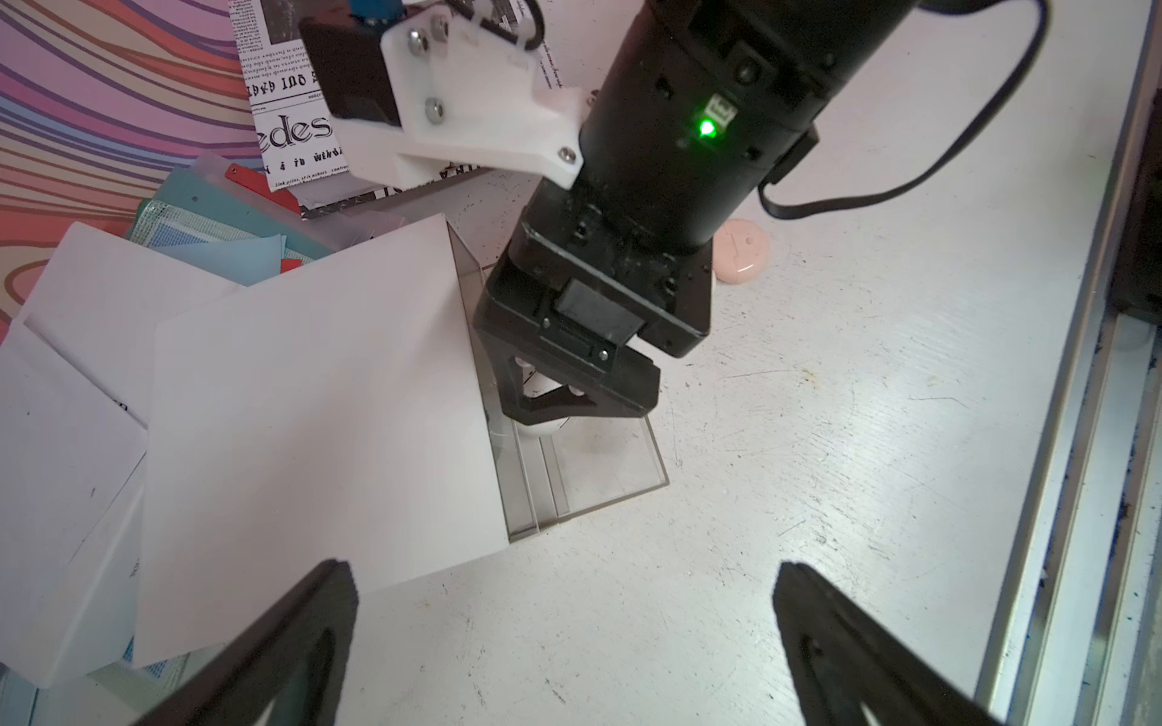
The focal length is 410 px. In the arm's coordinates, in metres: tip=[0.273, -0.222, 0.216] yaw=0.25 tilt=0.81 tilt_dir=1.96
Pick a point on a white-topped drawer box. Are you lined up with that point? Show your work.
White-topped drawer box: at (315, 389)
Going straight down, the gripper lands at: (625, 532)
Gap right in the picture: about -0.137 m
Gap up in the picture: about 0.067 m
Picture right, in the arm's axes = (cos(yaw), sin(yaw)) = (cos(0.25), sin(0.25)) = (0.969, 0.247)
Picture up, in the arm's axes = (-sin(yaw), cos(yaw)) = (-0.247, 0.969)
Move = gap right * picture right + gap up * picture up = -0.137 * (0.969, 0.247) + 0.067 * (-0.247, 0.969) = (-0.149, 0.031) m
New position = tip + move = (0.273, -0.222) + (-0.149, 0.031) = (0.124, -0.191) m
Length of the move = sqrt((-0.149)^2 + 0.031^2) = 0.152 m
Lined up (within 0.02 m)? 0.152 >= 0.02, so no
